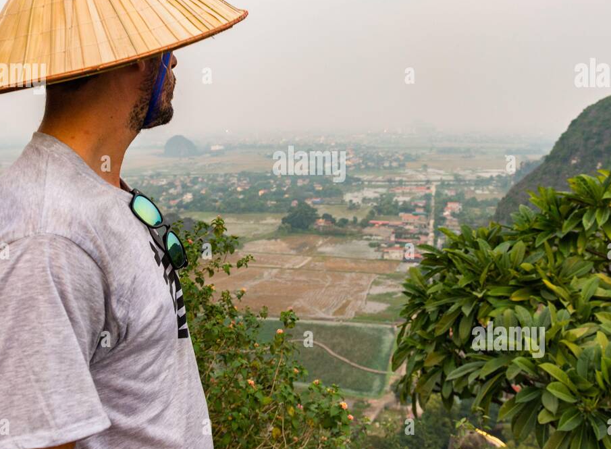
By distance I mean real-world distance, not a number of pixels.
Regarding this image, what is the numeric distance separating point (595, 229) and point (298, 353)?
1246mm

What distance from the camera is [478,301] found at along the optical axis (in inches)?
68.3

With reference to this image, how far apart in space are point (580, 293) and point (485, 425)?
678mm

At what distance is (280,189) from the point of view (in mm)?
2791

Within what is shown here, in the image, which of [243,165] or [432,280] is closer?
[432,280]

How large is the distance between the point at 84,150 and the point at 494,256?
146cm

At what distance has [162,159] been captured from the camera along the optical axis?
9.00 ft

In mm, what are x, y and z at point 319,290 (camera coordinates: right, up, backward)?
(70, -338, -2599)

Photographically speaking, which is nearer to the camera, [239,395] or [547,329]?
[547,329]

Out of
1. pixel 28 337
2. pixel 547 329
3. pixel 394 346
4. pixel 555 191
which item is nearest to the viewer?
pixel 28 337

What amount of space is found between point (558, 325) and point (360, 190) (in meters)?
1.64

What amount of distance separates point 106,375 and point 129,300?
0.11 metres

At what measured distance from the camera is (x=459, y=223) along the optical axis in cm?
203

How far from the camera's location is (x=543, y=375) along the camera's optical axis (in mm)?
1488

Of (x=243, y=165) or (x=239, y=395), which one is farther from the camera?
(x=243, y=165)

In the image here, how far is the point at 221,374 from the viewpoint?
1980 mm

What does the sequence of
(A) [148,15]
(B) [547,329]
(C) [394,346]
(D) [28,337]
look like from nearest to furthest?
(D) [28,337], (A) [148,15], (B) [547,329], (C) [394,346]

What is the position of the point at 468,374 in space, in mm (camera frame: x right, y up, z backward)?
(551, -505, -1724)

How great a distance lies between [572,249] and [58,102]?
1.76 m

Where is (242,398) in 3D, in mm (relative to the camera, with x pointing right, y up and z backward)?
(-229, -634, -1874)

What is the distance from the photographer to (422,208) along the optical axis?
304cm

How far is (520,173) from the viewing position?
4176 mm

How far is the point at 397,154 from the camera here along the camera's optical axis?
3.40 m
